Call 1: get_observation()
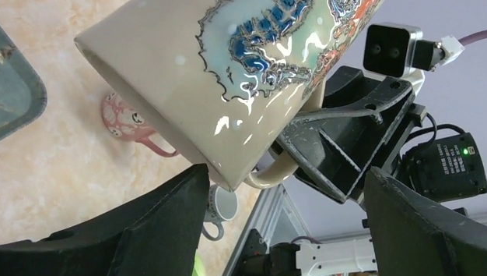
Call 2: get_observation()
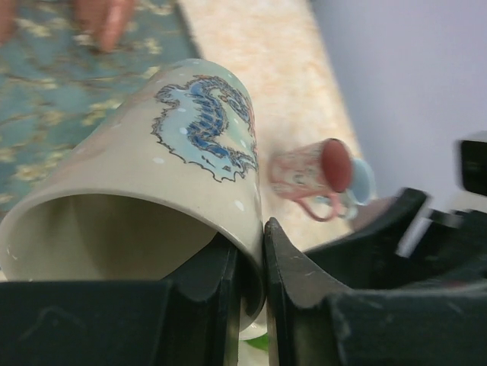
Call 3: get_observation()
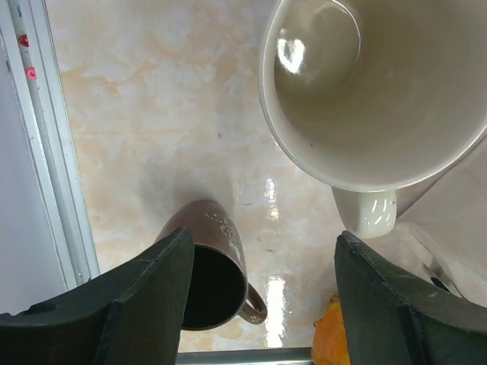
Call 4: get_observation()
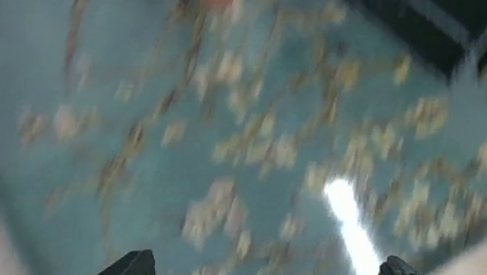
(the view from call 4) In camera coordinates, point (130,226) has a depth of 322 mm.
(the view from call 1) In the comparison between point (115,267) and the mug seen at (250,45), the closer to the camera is point (115,267).
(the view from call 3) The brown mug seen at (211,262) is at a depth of 272 mm.
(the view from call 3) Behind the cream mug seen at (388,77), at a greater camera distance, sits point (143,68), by 50 mm.
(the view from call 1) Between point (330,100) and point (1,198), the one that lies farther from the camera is point (1,198).
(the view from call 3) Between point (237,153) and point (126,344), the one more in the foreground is point (126,344).
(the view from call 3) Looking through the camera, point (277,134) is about 142 mm away.
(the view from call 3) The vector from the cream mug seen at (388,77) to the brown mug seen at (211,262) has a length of 168 mm.
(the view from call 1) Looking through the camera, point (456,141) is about 274 mm away.
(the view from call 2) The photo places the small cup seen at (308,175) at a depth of 510 mm.
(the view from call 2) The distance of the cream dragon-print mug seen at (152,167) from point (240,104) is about 80 mm.
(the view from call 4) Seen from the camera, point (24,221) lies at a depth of 311 mm.
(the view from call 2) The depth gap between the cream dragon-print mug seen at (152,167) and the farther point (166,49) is 383 mm.
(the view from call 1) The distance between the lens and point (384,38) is 271 mm.
